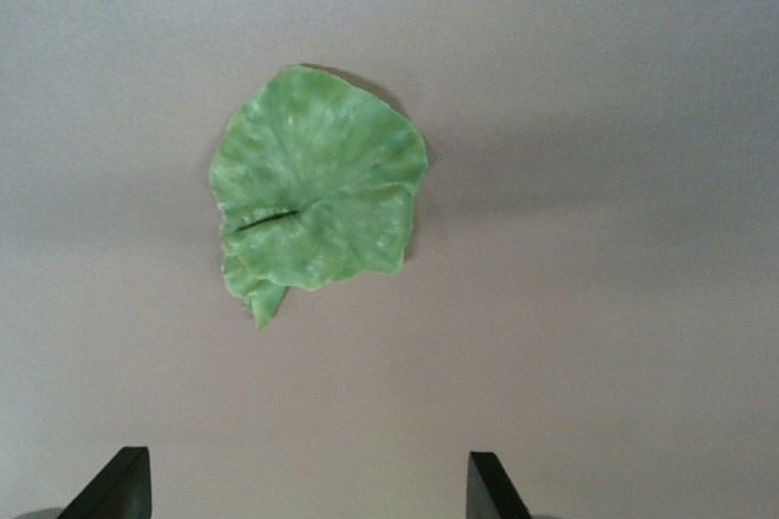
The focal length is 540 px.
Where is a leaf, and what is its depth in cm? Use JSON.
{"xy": [317, 171], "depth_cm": 26.3}
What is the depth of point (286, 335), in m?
0.333
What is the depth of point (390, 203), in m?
0.271
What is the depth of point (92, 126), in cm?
26.4
